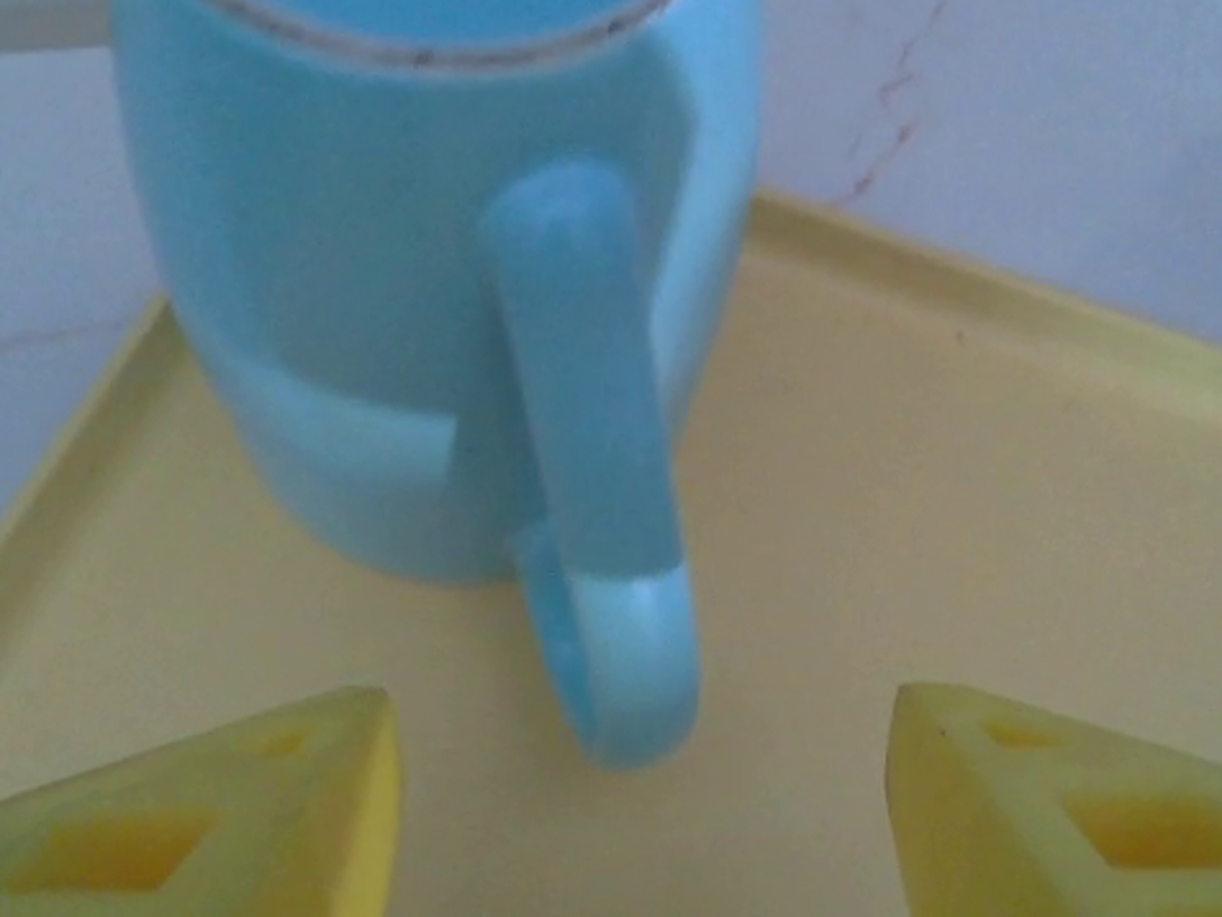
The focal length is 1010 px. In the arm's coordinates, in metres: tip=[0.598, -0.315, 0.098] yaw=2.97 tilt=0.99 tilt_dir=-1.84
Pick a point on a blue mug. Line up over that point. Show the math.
Blue mug: pixel (399, 235)
Where the gripper would land: (581, 821)
Offset right in the picture ≈ -0.025 m
Offset up in the picture ≈ 0.038 m
Picture right, in the arm's axes = (cos(yaw), sin(yaw)) = (cos(2.97), sin(2.97)) = (-0.985, 0.171)
Picture up, in the arm's axes = (-sin(yaw), cos(yaw)) = (-0.171, -0.985)
Move = offset right * picture right + offset up * picture up = -0.025 * (-0.985, 0.171) + 0.038 * (-0.171, -0.985) = (0.018, -0.042) m
New position = tip + move = (0.598, -0.315) + (0.018, -0.042) = (0.616, -0.357) m
Length of the move = sqrt(0.018^2 + (-0.042)^2) = 0.046 m
Lined up before the move (within 0.02 m)? 0.046 >= 0.02, so no
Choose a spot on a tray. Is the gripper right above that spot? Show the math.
Tray: pixel (1089, 517)
Where the gripper would land: (581, 821)
Offset right in the picture ≈ 0.092 m
Offset up in the picture ≈ 0.050 m
Picture right, in the arm's axes = (cos(yaw), sin(yaw)) = (cos(2.97), sin(2.97)) = (-0.985, 0.171)
Picture up, in the arm's axes = (-sin(yaw), cos(yaw)) = (-0.171, -0.985)
Move = offset right * picture right + offset up * picture up = 0.092 * (-0.985, 0.171) + 0.050 * (-0.171, -0.985) = (-0.099, -0.034) m
New position = tip + move = (0.598, -0.315) + (-0.099, -0.034) = (0.499, -0.349) m
Length of the move = sqrt((-0.099)^2 + (-0.034)^2) = 0.105 m
Lined up (within 0.02 m)? 0.105 >= 0.02, so no
